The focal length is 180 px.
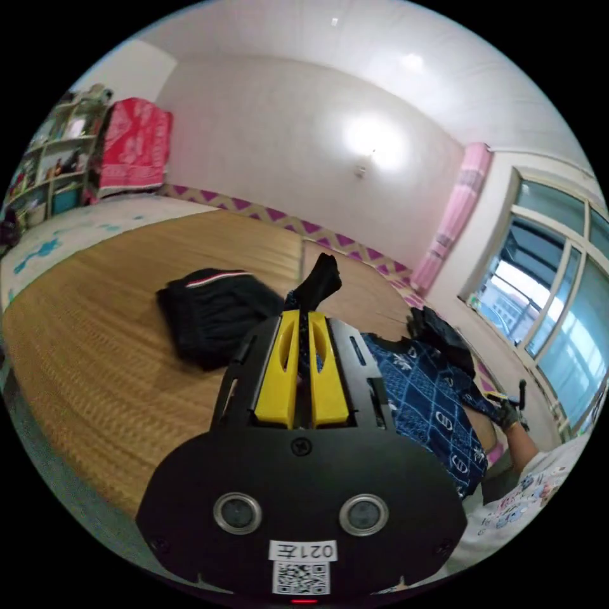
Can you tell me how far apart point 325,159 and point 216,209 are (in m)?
1.316

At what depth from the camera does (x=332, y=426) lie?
6.1cm

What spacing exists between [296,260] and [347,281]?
0.373 metres

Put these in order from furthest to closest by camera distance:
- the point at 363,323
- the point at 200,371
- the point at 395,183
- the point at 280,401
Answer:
1. the point at 395,183
2. the point at 363,323
3. the point at 200,371
4. the point at 280,401

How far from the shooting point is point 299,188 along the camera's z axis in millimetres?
1688

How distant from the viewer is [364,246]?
204.5 centimetres

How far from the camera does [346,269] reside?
143.7 cm

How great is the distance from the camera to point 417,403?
1.578 ft

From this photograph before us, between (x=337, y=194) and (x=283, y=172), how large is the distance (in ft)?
2.099

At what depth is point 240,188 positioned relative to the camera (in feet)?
5.447

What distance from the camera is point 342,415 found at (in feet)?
0.203

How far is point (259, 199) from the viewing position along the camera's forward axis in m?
1.746

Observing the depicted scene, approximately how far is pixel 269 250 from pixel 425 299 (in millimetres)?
1931

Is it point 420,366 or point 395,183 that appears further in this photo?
point 395,183

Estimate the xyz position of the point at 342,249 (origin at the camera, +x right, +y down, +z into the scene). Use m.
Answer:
(0.423, -0.740, 2.078)

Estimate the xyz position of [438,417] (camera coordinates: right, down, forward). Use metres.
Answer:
(0.446, 0.366, 0.445)

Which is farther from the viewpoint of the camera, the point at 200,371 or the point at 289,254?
the point at 289,254

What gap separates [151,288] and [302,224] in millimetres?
1829

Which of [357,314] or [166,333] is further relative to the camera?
[357,314]

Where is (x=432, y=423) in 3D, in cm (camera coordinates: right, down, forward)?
(39.9, 36.3, 42.1)

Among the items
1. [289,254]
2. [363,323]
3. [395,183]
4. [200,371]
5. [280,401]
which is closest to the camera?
[280,401]

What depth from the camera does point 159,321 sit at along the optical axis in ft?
1.090

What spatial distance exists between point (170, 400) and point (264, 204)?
207.9cm
